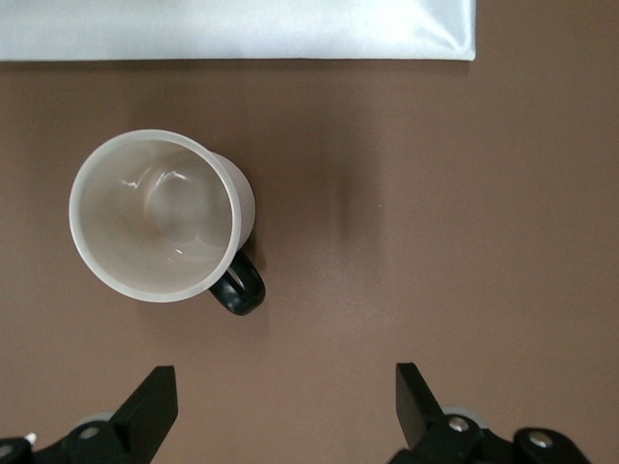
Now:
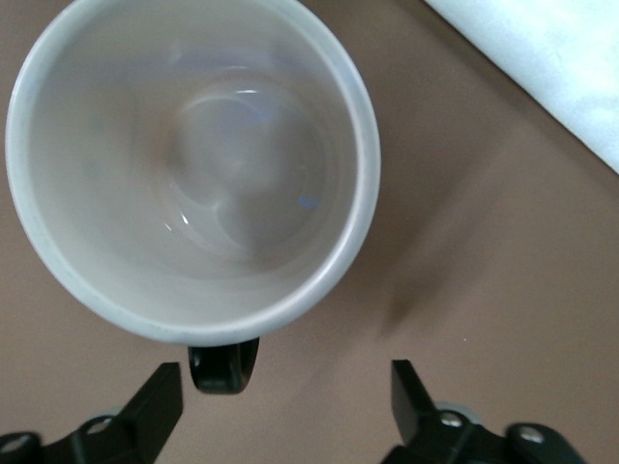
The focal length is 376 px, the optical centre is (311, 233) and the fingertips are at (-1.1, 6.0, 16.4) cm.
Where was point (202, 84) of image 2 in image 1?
[145, 184]
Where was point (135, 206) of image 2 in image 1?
[156, 261]
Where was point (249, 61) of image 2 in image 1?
[153, 159]
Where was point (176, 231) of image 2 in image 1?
[177, 260]
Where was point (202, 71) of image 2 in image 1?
[139, 178]
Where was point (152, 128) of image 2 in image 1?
[138, 222]
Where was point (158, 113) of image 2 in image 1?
[135, 212]
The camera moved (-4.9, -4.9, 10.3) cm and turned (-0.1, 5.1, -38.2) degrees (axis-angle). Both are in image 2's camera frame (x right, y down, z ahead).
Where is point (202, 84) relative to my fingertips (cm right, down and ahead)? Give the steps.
Match in image 1: (145, 184)
Lens distortion: small
Without the rotation = (145, 184) rotated by (0.1, -5.1, 38.2) degrees = (176, 75)
Parallax in x = 176 − 202 = -26 px
Pixels from centre = 176 − 311 = -135 px
Depth = (focal length × move right − pixels from centre × move ahead) / parallax = (376 × (-4.9) − (-135) × 10.3) / (-26) = (-1842.4 − (-1390.5)) / (-26) = -451.9 / (-26) = 17.4 cm
Right of the camera = (x − centre x) × depth / focal length = (202 − 311) × 17.4 / 376 = -5.0 cm
Down from the camera = (y − centre y) × depth / focal length = (84 − 233) × 17.4 / 376 = -6.9 cm
From the fingertips = (right, down, depth) − fingertips = (-5.0, -6.9, 17.4) − (-1.1, 6.0, 16.4) = (-3.9, -12.9, 1.0) cm
Between the fingers? no
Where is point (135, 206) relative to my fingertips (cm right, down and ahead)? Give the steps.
Match in image 1: (156, 261)
Lens distortion: small
Without the rotation = (156, 261) rotated by (0.1, -5.1, 38.2) degrees = (135, 144)
Parallax in y = 144 − 206 = -62 px
Pixels from centre = 144 − 233 = -89 px
Depth = (focal length × move down − pixels from centre × move ahead) / parallax = (376 × (-4.9) − (-89) × 10.3) / (-62) = (-1842.4 − (-916.7)) / (-62) = -925.7 / (-62) = 14.9 cm
Right of the camera = (x − centre x) × depth / focal length = (135 − 311) × 14.9 / 376 = -7.0 cm
Down from the camera = (y − centre y) × depth / focal length = (206 − 233) × 14.9 / 376 = -1.1 cm
From the fingertips = (right, down, depth) − fingertips = (-7.0, -1.1, 14.9) − (-1.1, 6.0, 16.4) = (-5.9, -7.1, -1.5) cm
Between the fingers? no
